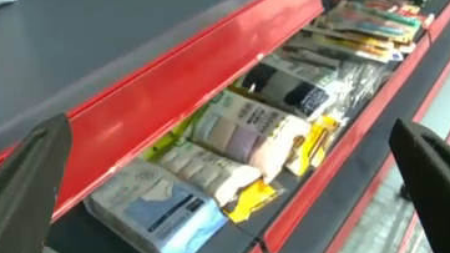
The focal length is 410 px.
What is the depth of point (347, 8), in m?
1.127
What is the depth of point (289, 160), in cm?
71.6
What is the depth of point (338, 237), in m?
1.066
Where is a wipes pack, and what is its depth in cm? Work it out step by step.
Position in the image: (155, 210)
Edge pixels: (129, 243), (180, 180)
Size in the image = √((180 − 129)² + (243 − 180)²) = 81 px
Real size ≈ 12.4 cm
Depth = focal length × real size / size in the image = 410 × 12.4 / 81 = 62.8 cm
